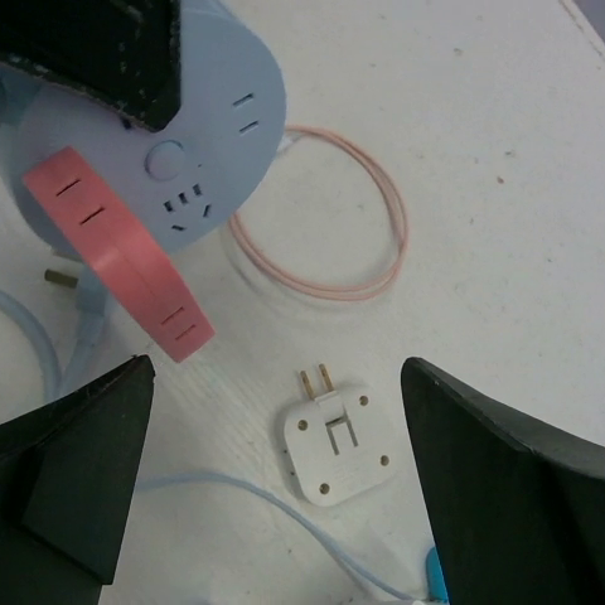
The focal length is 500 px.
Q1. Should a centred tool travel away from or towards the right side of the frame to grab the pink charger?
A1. away from

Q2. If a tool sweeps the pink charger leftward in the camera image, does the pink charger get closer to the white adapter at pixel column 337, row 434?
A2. no

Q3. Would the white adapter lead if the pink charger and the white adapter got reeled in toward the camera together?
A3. no

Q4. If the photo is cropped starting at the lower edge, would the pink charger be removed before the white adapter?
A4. no

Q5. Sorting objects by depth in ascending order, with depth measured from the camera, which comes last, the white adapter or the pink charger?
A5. the white adapter

